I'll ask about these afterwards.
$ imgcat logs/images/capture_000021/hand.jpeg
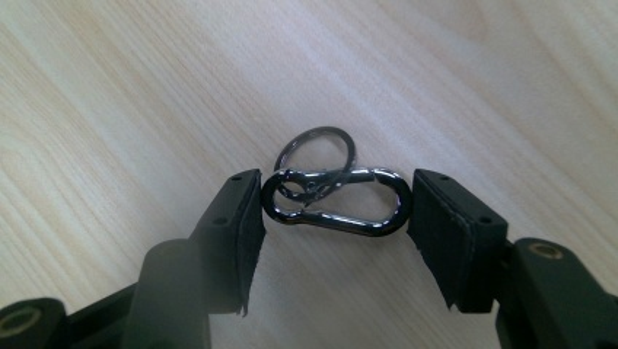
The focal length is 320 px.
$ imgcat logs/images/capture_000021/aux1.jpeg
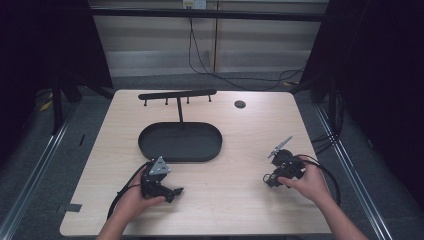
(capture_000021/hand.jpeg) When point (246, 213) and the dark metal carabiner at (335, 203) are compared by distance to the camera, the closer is point (246, 213).
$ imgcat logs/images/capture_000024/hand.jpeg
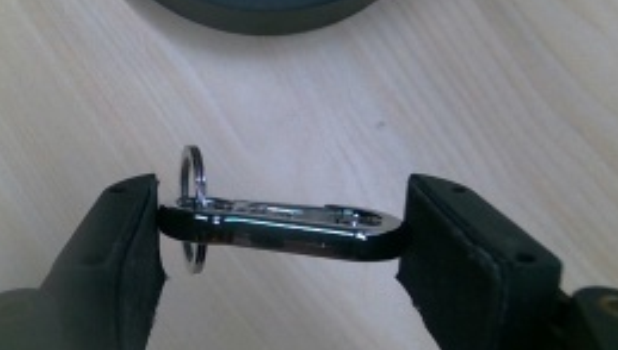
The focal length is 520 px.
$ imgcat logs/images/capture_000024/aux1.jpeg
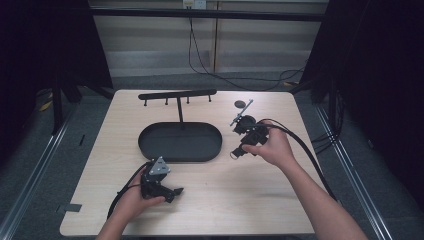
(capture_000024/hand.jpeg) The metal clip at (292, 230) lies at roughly 4 inches from the camera.
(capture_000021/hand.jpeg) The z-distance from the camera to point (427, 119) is 5 inches.
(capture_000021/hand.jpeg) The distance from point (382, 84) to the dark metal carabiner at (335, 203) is 2 inches.
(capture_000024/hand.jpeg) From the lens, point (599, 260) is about 9 inches away.
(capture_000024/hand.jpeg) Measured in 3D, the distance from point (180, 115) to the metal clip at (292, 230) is 5 inches.
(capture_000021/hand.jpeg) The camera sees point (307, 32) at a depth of 5 inches.
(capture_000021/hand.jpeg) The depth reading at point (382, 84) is 5 inches.
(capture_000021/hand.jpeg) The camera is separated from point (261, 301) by 5 inches.
